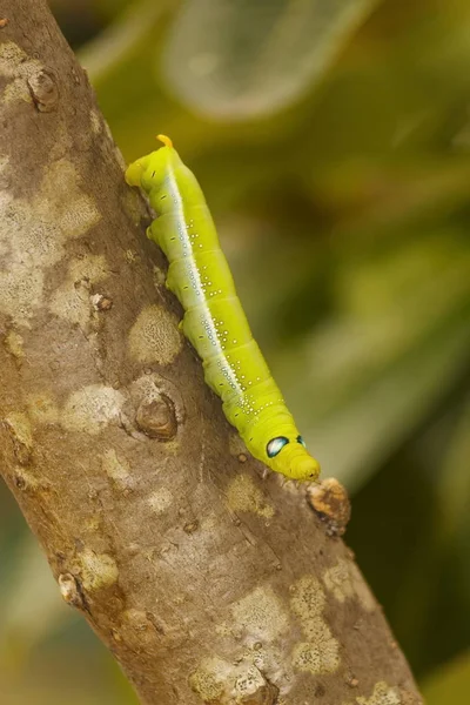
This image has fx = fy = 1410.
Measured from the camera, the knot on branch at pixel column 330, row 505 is 27.1 centimeters away.
